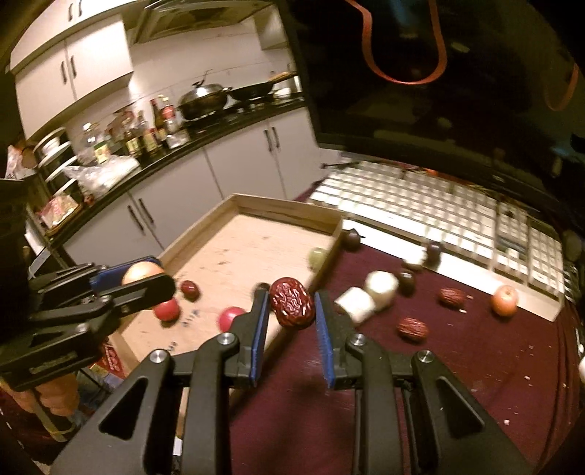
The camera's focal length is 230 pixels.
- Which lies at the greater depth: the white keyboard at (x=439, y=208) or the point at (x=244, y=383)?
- The white keyboard at (x=439, y=208).
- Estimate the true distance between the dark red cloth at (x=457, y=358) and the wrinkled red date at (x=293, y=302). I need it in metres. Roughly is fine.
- 0.18 meters.
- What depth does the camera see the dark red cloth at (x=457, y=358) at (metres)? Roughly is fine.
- 0.15 meters.
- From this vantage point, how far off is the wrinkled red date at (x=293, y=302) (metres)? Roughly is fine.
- 0.11 meters.
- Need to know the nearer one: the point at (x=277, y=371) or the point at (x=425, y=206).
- The point at (x=277, y=371).
